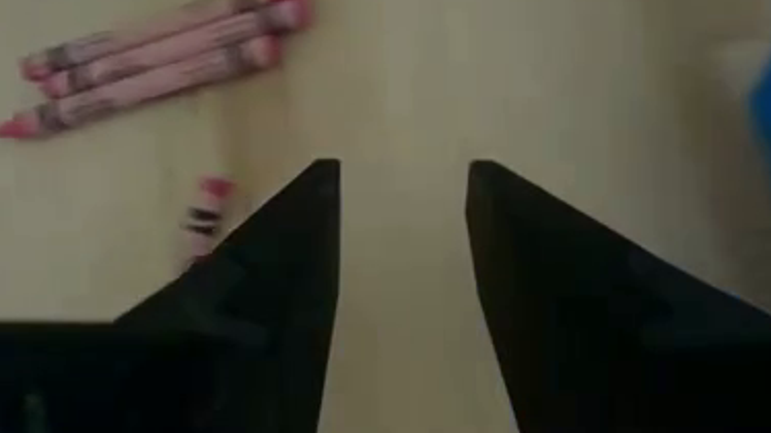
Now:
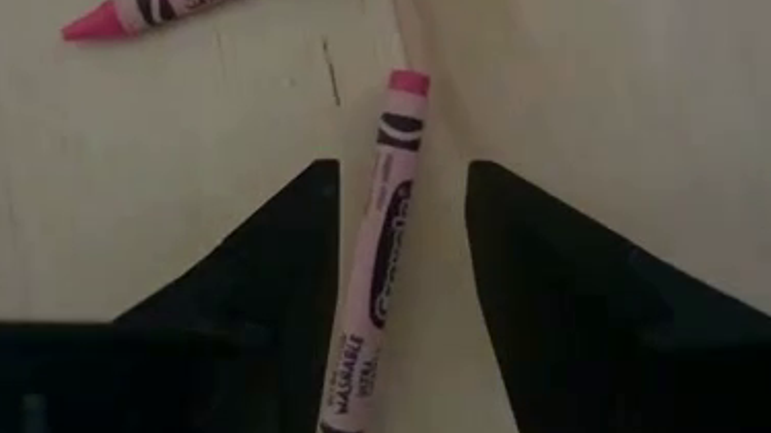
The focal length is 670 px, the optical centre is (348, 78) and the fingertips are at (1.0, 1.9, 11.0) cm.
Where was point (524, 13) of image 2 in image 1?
[307, 140]
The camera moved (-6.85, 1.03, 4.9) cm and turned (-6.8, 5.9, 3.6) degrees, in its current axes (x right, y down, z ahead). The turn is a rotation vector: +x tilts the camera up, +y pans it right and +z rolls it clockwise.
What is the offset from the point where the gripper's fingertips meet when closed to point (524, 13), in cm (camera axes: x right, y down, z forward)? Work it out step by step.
Match in image 1: (307, 140)
Lens distortion: small
With the camera's turn undone = (307, 140) rotated by (6.8, -5.9, -3.6) degrees = (239, 65)
Parallax in x = 239 − 524 = -285 px
Pixels from centre = 239 − 348 = -109 px
Depth = (focal length × move right − pixels from centre × move ahead) / parallax = (670 × (-6.85) − (-109) × 4.9) / (-285) = (-4589.5 − (-534.1)) / (-285) = -4055.4 / (-285) = 14.2 cm
Right of the camera = (x − centre x) × depth / focal length = (524 − 348) × 14.2 / 670 = 3.7 cm
Down from the camera = (y − centre y) × depth / focal length = (13 − 78) × 14.2 / 670 = -1.4 cm
From the fingertips = (right, down, depth) − fingertips = (3.7, -1.4, 14.2) − (1.0, 1.9, 11.0) = (2.7, -3.3, 3.2) cm
Between the fingers? no
